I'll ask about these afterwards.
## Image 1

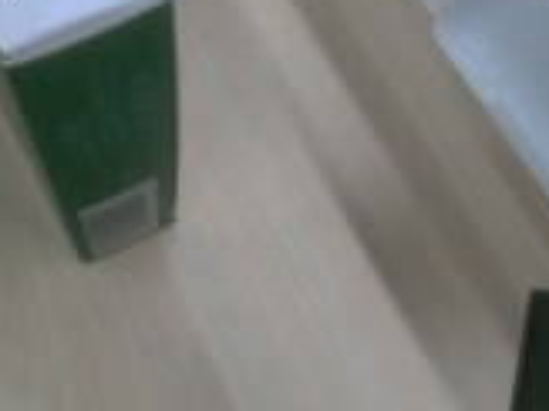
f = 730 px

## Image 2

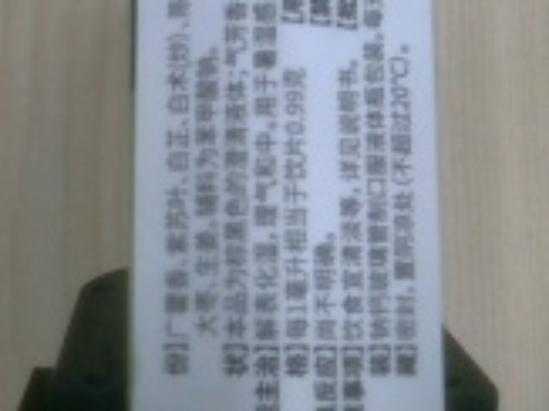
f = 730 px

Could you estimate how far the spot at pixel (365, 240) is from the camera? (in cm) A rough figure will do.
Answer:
7 centimetres
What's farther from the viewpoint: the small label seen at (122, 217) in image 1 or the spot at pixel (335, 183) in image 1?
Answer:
The spot at pixel (335, 183) in image 1
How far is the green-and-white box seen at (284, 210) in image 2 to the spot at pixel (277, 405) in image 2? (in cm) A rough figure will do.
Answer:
2 centimetres
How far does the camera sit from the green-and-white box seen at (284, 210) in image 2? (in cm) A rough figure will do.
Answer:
7 centimetres
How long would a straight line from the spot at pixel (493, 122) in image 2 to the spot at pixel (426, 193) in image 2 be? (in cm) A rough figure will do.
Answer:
11 centimetres
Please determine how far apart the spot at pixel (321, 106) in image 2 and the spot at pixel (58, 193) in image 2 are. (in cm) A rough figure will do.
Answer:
10 centimetres
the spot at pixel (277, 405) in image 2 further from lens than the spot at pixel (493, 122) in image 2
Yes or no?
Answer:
No
